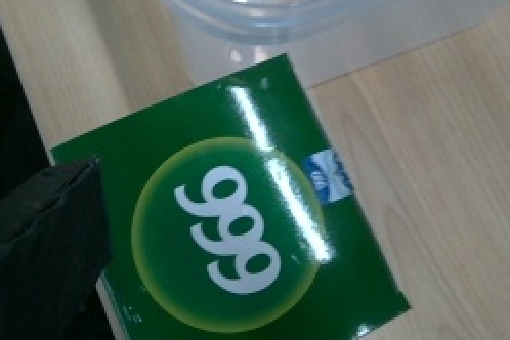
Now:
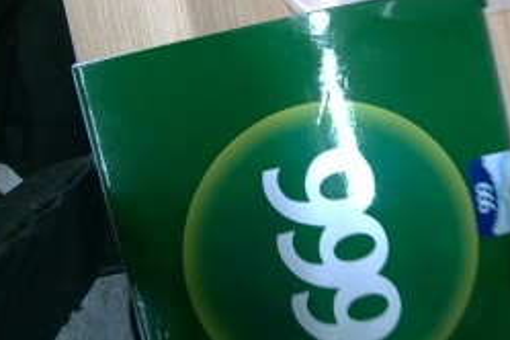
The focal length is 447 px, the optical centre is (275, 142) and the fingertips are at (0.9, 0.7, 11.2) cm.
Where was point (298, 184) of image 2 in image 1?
[198, 192]
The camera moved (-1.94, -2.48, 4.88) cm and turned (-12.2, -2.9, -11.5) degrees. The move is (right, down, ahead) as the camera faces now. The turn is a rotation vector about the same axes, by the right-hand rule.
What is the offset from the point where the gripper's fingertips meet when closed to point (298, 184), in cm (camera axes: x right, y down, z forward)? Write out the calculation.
In image 1: (198, 192)
Lens distortion: small
Corrected for the turn = (198, 192) rotated by (12.2, 2.9, 11.5) degrees = (222, 83)
Disparity in y = 83 - 184 = -101 px
Pixels from centre = 83 - 142 = -59 px
Depth = (focal length · move down - pixels from centre · move ahead) / disparity = (447 · (-2.48) - (-59) · 4.88) / (-101) = (-1108.56 - (-287.92)) / (-101) = -820.64 / (-101) = 8.1 cm
Right of the camera = (x - centre x) · depth / focal length = (298 - 275) · 8.1 / 447 = 0.4 cm
Down from the camera = (y - centre y) · depth / focal length = (184 - 142) · 8.1 / 447 = 0.8 cm
From the fingertips = (right, down, depth) - fingertips = (0.4, 0.8, 8.1) - (0.9, 0.7, 11.2) = (-0.5, 0.1, -3.1) cm
Between the fingers? maybe
